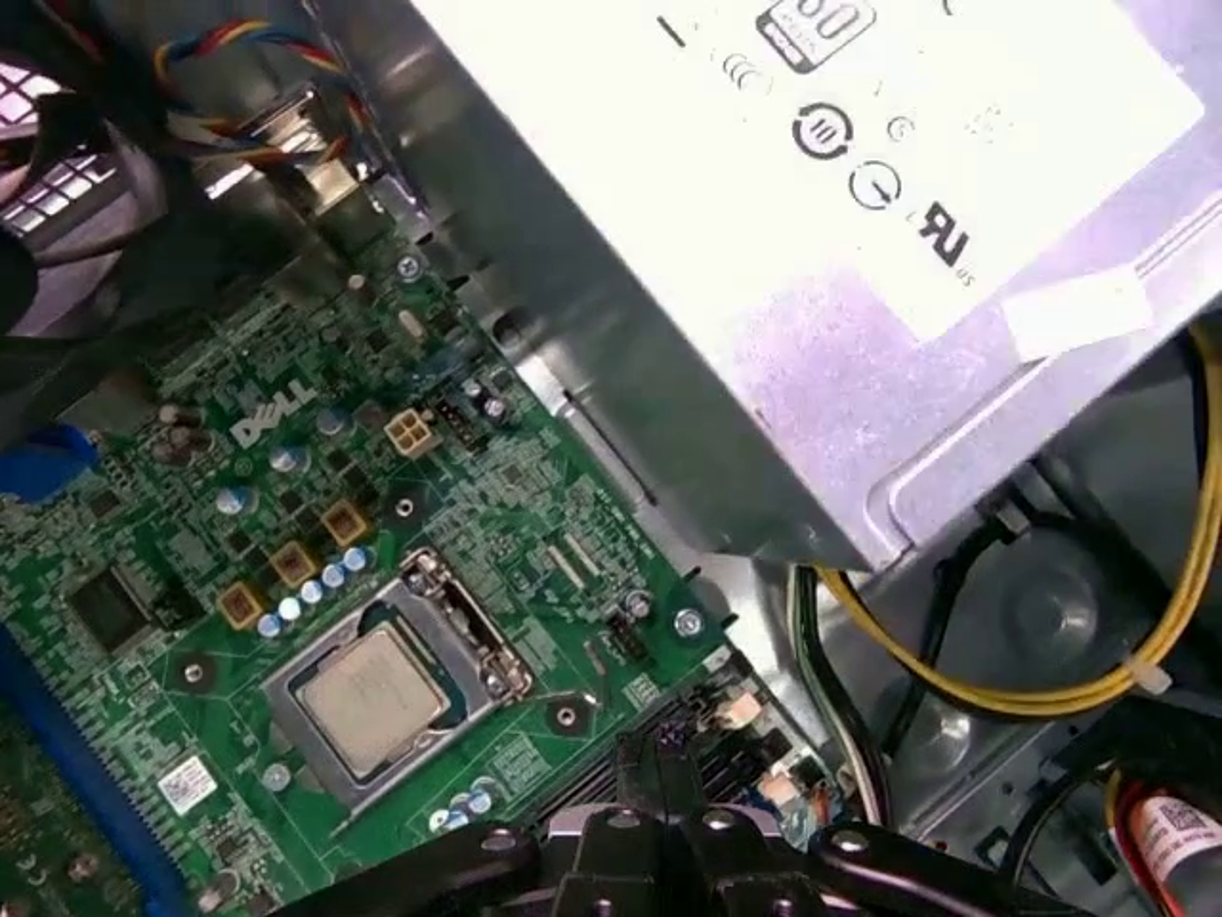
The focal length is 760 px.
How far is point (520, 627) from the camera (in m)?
0.215
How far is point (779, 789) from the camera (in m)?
0.194
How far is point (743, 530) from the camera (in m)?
0.133
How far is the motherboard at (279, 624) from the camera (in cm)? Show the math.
Actual size ≈ 15.9 cm
Opposite edges: (96, 753), (560, 427)
Apparent size = sqrt((560 - 96)^2 + (753 - 427)^2) = 567 px
Distance = focal length * actual size / apparent size = 760 * 15.9 / 567 = 21.3 cm
